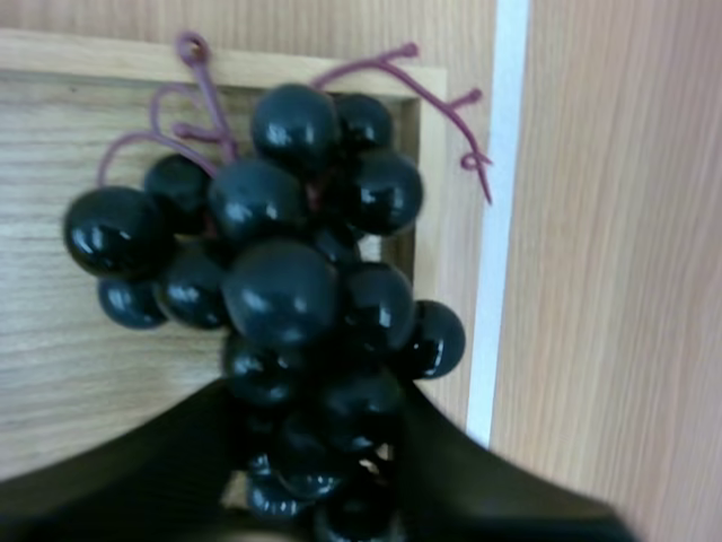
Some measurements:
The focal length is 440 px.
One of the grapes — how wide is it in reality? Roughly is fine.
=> 2 cm
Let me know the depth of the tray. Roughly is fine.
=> 11 cm
